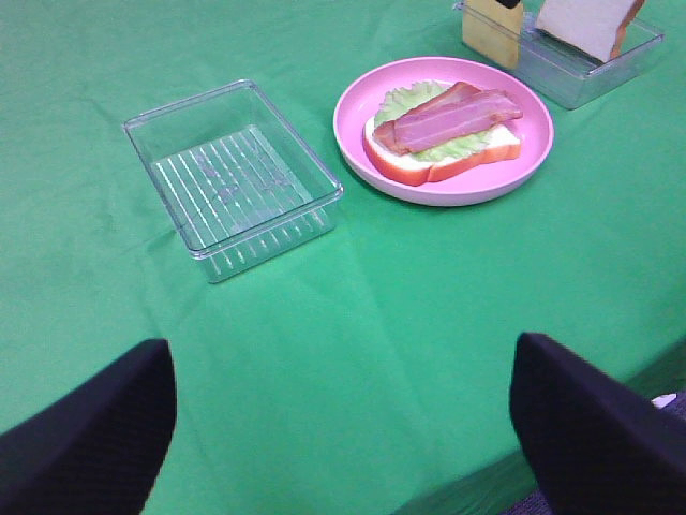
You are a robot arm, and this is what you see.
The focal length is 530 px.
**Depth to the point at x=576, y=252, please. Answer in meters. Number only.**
0.447

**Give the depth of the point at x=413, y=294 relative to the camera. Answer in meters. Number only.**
0.424

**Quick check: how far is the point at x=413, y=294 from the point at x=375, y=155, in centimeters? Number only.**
14.8

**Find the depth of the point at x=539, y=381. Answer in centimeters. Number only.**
10.6

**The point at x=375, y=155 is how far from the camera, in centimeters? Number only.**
50.2

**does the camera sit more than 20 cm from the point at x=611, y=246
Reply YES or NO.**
YES

